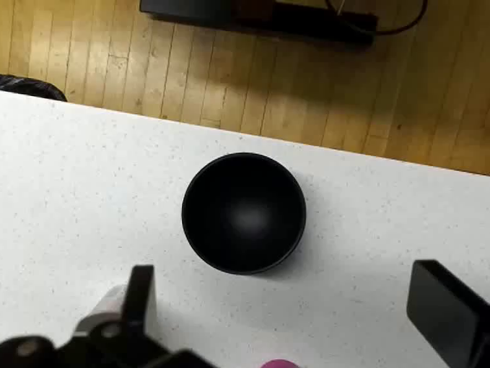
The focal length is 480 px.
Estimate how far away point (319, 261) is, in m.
0.532
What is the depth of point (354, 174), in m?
0.510
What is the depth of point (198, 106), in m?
1.364
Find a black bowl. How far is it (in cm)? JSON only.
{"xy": [242, 213], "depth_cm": 52.5}
